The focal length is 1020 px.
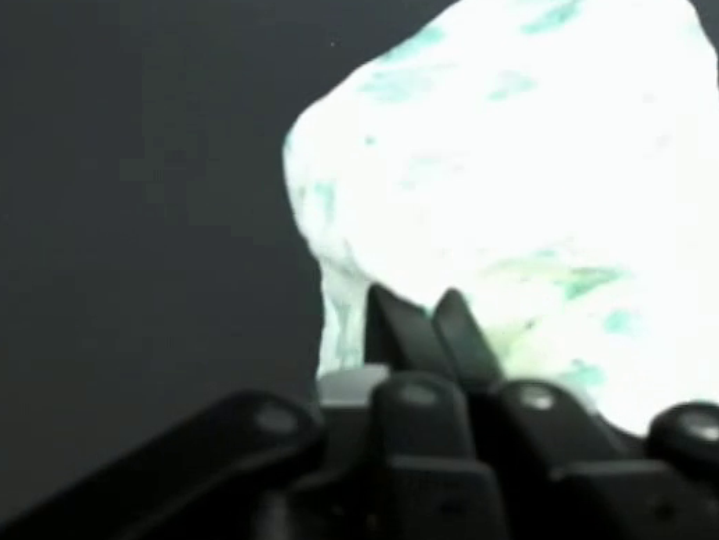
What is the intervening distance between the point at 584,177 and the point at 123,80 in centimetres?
33.2

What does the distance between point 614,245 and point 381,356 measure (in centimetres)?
4.2

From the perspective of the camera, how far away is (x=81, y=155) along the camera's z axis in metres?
0.470

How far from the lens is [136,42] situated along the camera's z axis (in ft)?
1.476

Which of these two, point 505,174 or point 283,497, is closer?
point 283,497

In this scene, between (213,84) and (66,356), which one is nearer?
(213,84)

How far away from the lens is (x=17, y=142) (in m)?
0.473

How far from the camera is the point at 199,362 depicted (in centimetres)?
49.0

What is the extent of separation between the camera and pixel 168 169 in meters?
0.465

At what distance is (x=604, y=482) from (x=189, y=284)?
15.27 inches

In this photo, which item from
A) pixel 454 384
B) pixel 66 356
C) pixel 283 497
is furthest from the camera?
pixel 66 356

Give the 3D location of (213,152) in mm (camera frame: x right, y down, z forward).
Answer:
(-67, -54, 459)

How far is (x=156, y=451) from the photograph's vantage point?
11.2cm

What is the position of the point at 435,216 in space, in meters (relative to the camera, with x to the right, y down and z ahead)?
(0.012, -0.008, 0.163)

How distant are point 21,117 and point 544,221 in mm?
366

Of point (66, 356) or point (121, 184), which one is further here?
point (66, 356)

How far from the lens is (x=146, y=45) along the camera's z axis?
17.70 inches

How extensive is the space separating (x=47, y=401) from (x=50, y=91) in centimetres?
16.0

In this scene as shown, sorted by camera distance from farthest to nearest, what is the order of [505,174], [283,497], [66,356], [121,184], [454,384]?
[66,356], [121,184], [505,174], [454,384], [283,497]

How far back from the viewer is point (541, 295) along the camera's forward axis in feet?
0.542

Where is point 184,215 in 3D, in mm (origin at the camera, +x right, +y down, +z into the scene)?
(-82, -26, 470)

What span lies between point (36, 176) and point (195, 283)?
0.093 m

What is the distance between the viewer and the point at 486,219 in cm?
16.2
